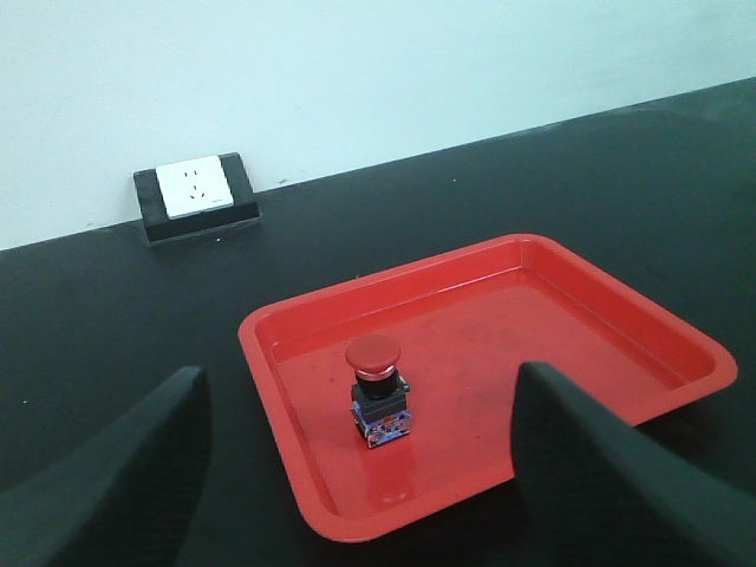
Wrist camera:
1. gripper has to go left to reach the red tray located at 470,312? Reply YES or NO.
NO
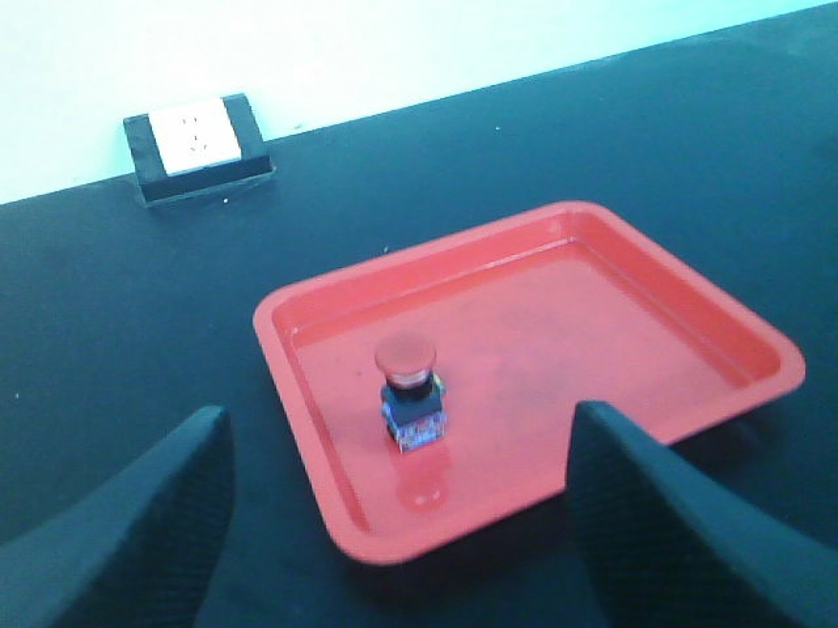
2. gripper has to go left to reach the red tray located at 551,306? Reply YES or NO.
NO
